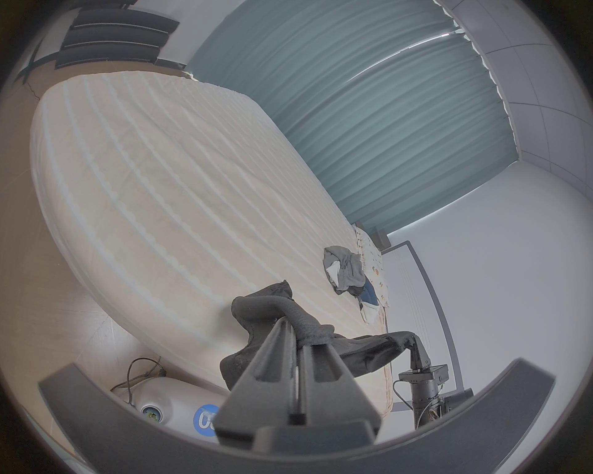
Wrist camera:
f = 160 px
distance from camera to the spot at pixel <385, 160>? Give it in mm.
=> 1407 millimeters
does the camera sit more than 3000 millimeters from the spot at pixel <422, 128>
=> No
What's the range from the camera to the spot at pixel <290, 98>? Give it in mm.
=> 1274 millimeters
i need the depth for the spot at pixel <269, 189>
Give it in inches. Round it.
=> 24 inches
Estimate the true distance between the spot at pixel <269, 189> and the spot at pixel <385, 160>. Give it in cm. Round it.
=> 141 centimeters
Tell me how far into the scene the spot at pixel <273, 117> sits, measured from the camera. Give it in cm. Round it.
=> 140 centimeters
